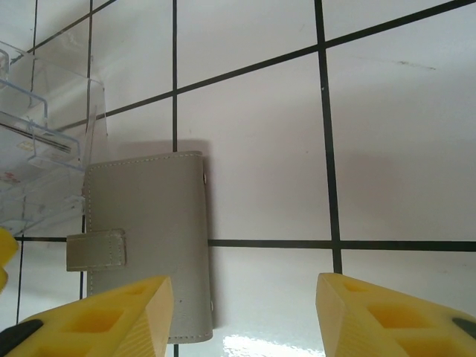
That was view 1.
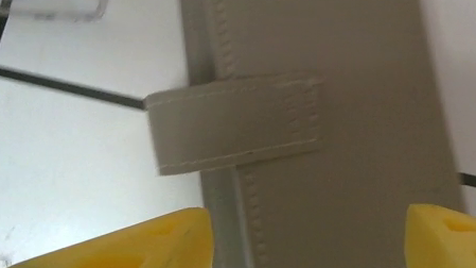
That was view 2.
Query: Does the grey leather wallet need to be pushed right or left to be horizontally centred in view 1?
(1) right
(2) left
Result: (1) right
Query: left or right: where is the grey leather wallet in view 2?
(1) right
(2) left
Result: (1) right
